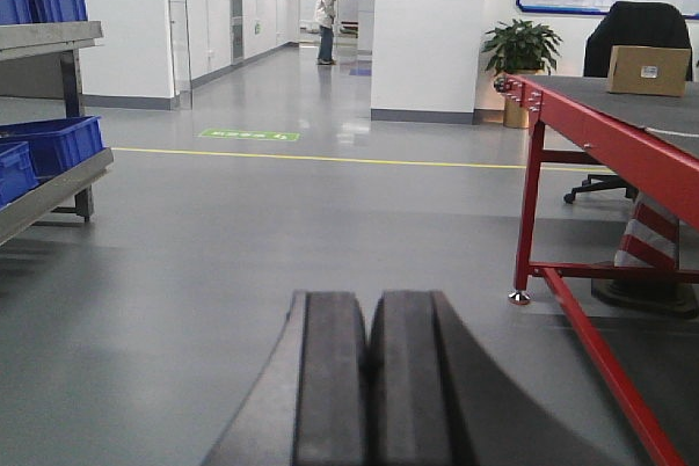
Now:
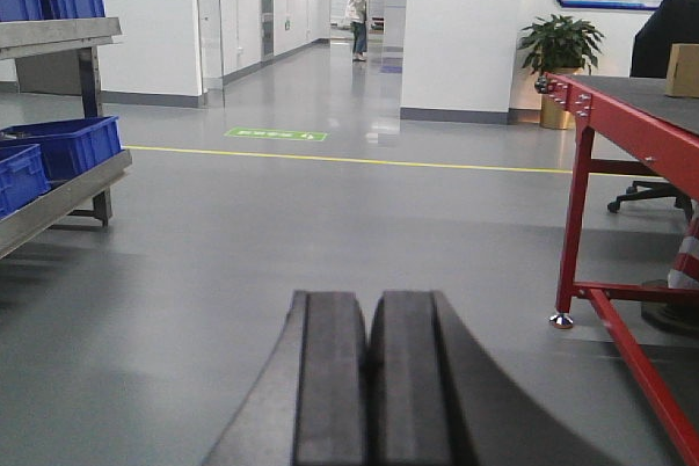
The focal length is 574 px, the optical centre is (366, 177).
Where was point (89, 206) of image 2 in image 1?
[72, 203]
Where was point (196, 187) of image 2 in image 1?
[173, 185]
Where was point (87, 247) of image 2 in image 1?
[70, 242]
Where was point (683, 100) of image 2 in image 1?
[621, 95]
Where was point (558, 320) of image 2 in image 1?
[516, 297]
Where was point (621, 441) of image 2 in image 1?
[570, 396]
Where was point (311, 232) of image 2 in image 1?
[287, 225]
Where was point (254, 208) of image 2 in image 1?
[231, 203]
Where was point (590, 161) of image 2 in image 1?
[542, 152]
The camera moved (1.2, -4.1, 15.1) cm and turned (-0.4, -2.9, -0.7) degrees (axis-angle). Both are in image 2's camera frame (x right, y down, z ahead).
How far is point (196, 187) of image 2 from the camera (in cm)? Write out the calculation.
In image 1: (173, 185)
Lens distortion: small
With the camera's turn undone = (173, 185) rotated by (0.4, 2.9, 0.7) degrees = (205, 179)
Shift in x = 205 - 196 = 9 px, too small to triangulate
Depth by eye: about 308.9 cm
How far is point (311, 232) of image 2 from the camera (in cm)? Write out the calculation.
In image 1: (287, 225)
Lens distortion: small
With the camera's turn undone = (287, 225) rotated by (0.4, 2.9, 0.7) degrees = (316, 220)
Shift in y = 220 - 232 = -12 px
Pixels from centre = 220 - 177 = 43 px
Depth = (focal length * move down - pixels from centre * move ahead) / shift = (574 * (-4.1) - 43 * 15.1) / (-12) = (-2353.4 - 649.3) / (-12) = -3002.7 / (-12) = 250.2 cm
